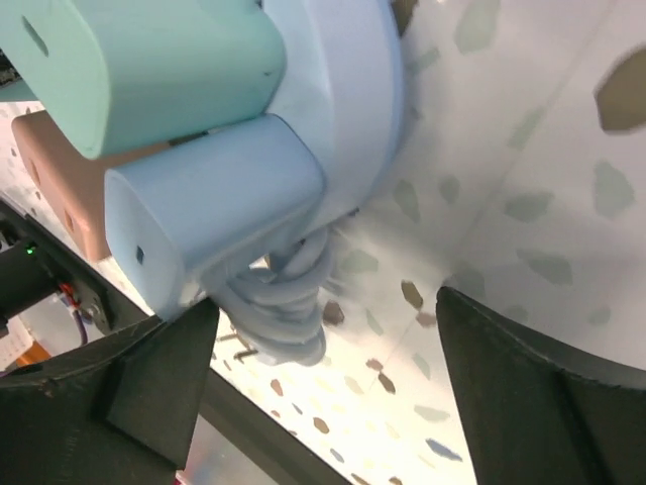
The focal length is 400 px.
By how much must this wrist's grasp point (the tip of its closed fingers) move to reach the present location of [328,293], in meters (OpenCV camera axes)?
(0.000, 0.004, 0.043)

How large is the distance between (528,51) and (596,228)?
0.167 feet

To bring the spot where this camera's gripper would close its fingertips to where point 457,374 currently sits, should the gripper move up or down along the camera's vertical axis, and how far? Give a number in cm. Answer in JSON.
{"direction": "down", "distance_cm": 2.2}

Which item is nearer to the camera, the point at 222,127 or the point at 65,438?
the point at 65,438

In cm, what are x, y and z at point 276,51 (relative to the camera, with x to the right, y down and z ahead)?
(-1.2, -4.4, 8.7)

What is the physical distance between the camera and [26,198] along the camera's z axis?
0.390 m

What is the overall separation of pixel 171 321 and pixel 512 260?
0.105m

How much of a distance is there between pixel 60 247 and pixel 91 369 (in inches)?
16.03

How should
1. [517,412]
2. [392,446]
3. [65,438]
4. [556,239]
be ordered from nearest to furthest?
[65,438]
[517,412]
[556,239]
[392,446]

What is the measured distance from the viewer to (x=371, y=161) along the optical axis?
0.109 m

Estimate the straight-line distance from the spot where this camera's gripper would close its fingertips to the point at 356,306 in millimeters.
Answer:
40

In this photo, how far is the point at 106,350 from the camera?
0.284ft

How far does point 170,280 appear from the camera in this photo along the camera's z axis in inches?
3.37

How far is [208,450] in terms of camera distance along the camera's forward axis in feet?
1.604

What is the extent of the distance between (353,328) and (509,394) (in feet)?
0.363

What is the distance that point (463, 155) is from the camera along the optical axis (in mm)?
118

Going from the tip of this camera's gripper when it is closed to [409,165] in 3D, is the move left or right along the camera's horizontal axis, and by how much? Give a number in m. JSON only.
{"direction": "right", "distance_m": 0.027}

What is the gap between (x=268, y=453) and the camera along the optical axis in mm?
363

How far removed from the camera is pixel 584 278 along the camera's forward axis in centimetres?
11.7

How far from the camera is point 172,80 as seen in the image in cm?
7.1

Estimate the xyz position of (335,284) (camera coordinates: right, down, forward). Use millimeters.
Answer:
(2, 17, 186)

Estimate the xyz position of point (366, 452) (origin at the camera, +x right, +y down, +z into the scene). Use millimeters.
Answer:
(24, 134, 259)

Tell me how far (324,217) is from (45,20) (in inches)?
2.95

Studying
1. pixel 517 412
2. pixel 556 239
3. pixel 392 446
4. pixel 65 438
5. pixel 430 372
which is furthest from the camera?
pixel 392 446

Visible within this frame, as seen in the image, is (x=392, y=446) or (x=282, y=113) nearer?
(x=282, y=113)

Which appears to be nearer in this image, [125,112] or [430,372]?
[125,112]

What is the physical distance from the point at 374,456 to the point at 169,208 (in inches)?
9.34
